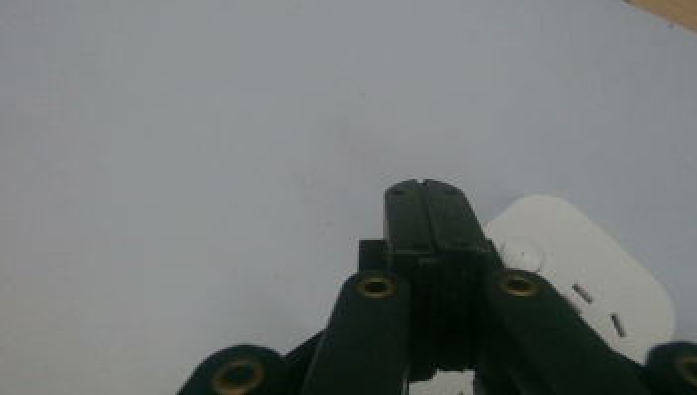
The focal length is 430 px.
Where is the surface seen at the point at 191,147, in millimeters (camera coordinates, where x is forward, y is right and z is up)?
(215, -76, 24)

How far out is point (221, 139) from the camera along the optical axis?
0.216 meters

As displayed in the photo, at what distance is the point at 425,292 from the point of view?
76 millimetres

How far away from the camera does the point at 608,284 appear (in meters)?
0.142

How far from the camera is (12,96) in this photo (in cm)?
23.7

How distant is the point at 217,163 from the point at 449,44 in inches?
5.63

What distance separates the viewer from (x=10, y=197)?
207mm

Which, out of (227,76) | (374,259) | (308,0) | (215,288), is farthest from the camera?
(308,0)

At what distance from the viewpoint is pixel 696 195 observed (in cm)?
19.0

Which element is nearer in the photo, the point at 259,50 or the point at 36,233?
the point at 36,233

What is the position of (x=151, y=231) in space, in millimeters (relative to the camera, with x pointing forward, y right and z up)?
(195, -86, -15)

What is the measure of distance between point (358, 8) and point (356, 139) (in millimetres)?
98

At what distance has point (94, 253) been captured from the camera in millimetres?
191

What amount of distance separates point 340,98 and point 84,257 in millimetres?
138

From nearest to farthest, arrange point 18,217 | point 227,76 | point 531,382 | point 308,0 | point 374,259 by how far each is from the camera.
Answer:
point 531,382 < point 374,259 < point 18,217 < point 227,76 < point 308,0

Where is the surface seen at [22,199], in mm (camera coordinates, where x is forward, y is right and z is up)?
(206, -149, -1)

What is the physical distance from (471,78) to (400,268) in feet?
0.589

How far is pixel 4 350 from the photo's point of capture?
0.174 m

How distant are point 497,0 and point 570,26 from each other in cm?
4.6

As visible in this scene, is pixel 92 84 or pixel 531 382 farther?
pixel 92 84

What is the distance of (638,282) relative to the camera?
141 mm

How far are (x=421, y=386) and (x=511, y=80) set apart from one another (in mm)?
169

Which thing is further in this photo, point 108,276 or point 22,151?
point 22,151
